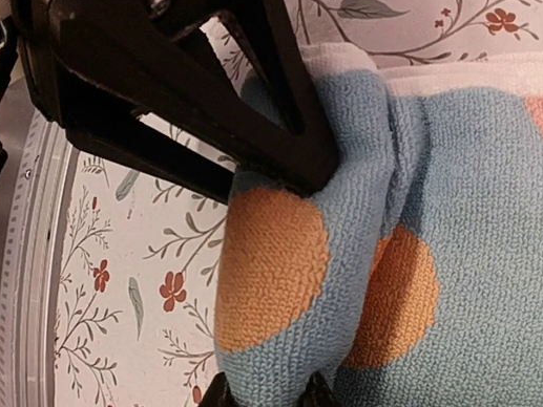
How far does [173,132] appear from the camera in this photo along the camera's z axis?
0.592 feet

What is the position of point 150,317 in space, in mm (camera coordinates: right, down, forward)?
(-58, 55, 160)

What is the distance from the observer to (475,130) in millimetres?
91

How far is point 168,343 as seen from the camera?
150 millimetres

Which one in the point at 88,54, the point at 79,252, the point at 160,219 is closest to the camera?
the point at 88,54

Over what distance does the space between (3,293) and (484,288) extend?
14.98 inches

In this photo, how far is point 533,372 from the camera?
68 mm

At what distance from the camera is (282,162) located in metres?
0.088

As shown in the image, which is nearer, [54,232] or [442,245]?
[442,245]

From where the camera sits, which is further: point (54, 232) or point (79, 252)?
point (54, 232)

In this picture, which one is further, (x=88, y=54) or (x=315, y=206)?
(x=315, y=206)

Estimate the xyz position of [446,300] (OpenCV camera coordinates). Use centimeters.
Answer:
(4.7, 2.6, 8.5)

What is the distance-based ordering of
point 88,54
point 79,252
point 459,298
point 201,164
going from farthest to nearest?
1. point 79,252
2. point 201,164
3. point 459,298
4. point 88,54

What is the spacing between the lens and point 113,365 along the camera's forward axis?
16.8 cm

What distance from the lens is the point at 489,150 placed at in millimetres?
88

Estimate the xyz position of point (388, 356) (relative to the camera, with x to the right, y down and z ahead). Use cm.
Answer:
(3.2, 4.1, 8.8)

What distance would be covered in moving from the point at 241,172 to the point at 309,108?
28 mm

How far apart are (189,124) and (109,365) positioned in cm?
15.6

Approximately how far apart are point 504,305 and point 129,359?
0.167 m

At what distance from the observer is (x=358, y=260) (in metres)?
0.083

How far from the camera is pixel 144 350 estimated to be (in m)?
0.157

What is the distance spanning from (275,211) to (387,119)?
42mm

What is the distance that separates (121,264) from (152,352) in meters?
0.052
